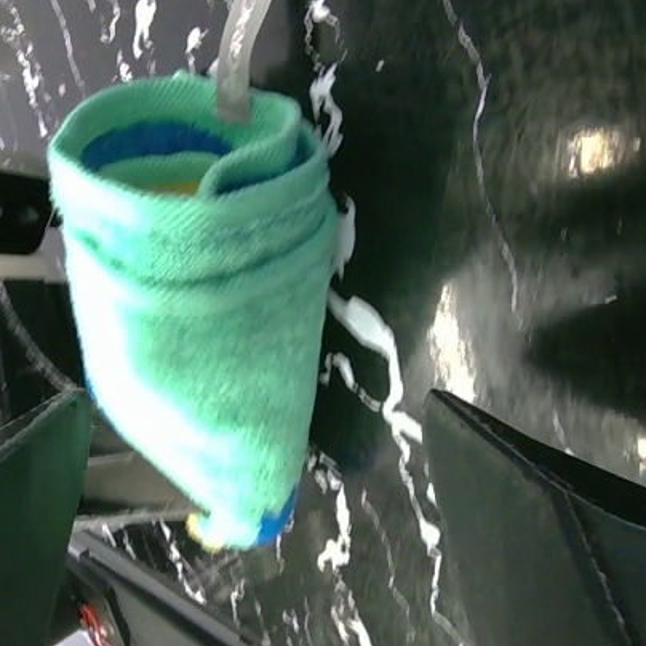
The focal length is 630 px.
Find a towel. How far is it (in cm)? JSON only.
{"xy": [200, 219], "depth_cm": 13.7}
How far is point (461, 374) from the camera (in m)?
0.17
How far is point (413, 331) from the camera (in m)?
0.17
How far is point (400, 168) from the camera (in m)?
0.16
